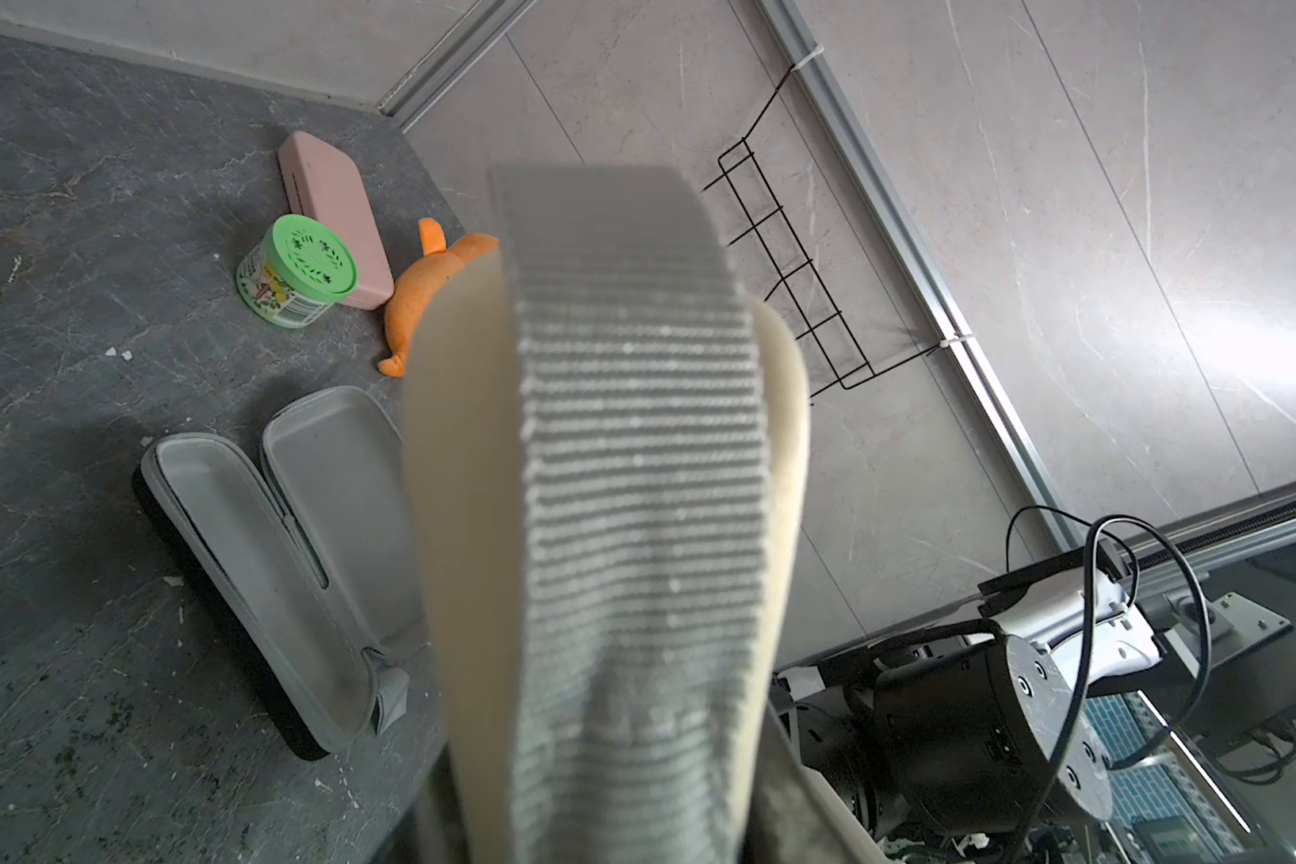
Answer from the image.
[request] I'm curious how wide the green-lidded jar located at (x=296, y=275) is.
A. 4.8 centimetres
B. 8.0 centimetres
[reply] B
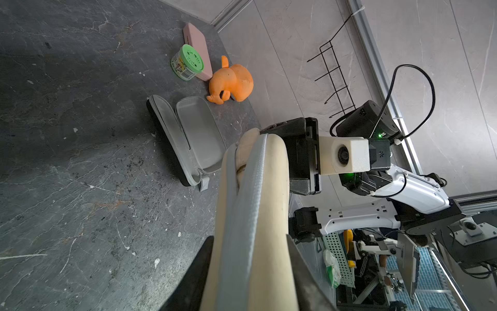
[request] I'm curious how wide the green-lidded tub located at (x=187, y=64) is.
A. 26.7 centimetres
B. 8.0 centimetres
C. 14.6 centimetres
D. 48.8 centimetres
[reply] B
